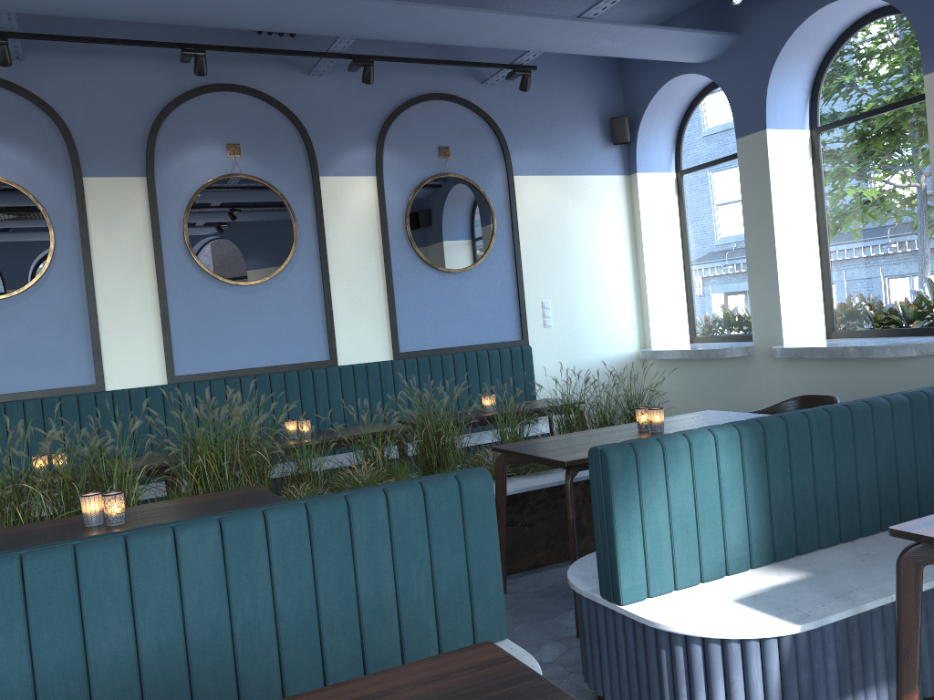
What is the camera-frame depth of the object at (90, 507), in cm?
305.8
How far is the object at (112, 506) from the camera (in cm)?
303.1
